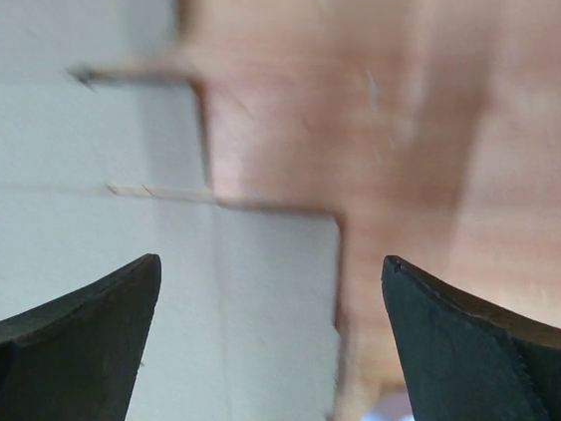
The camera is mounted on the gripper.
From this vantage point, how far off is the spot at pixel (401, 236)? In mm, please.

179 mm

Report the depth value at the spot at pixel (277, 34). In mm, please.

159 mm

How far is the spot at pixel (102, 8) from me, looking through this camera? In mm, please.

171 mm

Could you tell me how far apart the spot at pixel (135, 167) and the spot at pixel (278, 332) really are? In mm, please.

118 mm

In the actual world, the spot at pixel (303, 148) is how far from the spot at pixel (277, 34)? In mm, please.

48 mm

